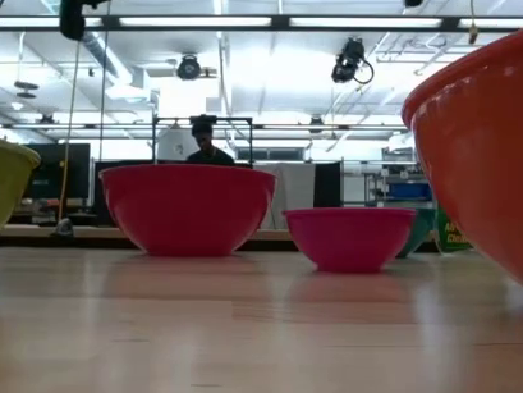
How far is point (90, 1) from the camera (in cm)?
49.6
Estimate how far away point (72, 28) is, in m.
0.505
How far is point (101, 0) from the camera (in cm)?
49.3
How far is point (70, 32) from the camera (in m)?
0.508
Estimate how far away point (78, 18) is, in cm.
49.7
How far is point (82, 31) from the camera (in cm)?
51.0
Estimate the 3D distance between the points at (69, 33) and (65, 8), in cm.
3.0
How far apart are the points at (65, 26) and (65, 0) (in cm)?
2.9
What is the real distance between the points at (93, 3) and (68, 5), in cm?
3.1
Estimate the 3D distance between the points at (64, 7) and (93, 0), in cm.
3.6
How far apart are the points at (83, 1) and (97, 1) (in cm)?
1.8
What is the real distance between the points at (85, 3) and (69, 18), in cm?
2.6
